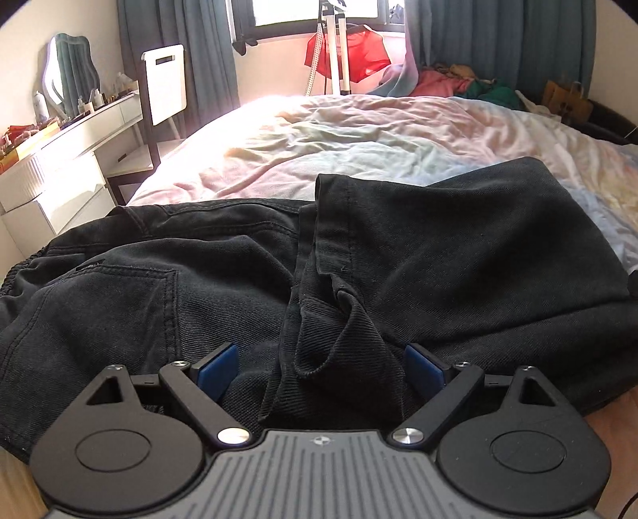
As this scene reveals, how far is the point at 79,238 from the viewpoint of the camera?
0.258 m

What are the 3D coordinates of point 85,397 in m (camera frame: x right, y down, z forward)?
(-0.074, 0.037, 0.065)

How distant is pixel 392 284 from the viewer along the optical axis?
0.198m

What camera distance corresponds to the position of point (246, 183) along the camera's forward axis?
0.378 metres

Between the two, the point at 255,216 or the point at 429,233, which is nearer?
the point at 429,233

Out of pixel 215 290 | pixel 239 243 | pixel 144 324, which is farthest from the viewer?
pixel 239 243

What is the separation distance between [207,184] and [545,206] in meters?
0.413

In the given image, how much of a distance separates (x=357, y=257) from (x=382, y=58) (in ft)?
4.508

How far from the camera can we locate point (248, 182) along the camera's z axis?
381 millimetres

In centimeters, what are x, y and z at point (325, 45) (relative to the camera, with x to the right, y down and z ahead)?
(1.6, -101.7, 100.9)

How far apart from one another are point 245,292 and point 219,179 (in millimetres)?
260

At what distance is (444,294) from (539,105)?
184.9 centimetres

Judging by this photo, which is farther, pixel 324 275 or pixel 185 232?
pixel 185 232

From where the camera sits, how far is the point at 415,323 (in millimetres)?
179

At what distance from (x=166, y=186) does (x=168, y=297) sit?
290 millimetres

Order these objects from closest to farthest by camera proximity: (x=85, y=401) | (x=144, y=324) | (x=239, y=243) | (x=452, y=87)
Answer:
(x=85, y=401) < (x=144, y=324) < (x=239, y=243) < (x=452, y=87)

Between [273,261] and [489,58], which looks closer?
[273,261]

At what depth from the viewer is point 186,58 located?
1.293 metres

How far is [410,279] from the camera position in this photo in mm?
199

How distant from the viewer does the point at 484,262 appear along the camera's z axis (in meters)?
0.189

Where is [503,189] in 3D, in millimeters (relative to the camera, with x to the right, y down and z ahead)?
(159, -78, 219)

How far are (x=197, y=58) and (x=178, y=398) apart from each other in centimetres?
195.1

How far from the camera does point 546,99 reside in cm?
118.6
